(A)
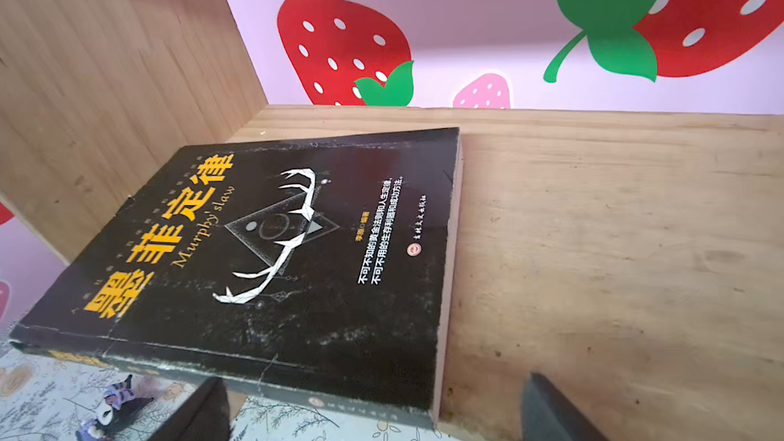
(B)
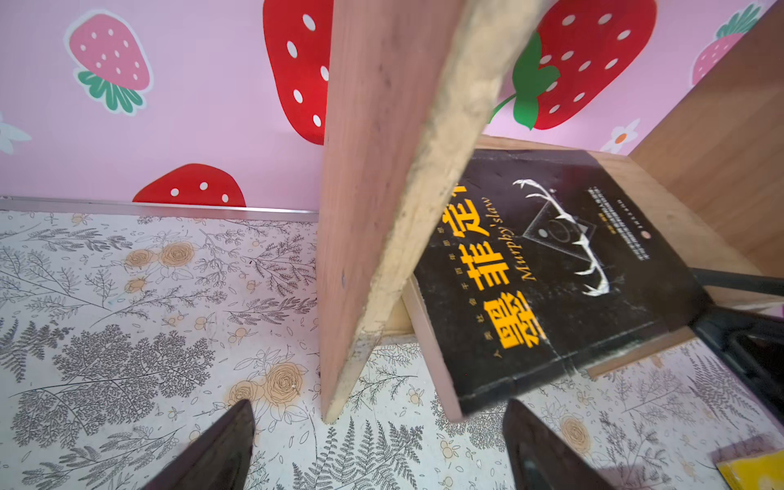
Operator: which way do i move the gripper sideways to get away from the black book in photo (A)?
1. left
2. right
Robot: 2.
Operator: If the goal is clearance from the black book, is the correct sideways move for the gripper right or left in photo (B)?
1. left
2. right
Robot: 1.
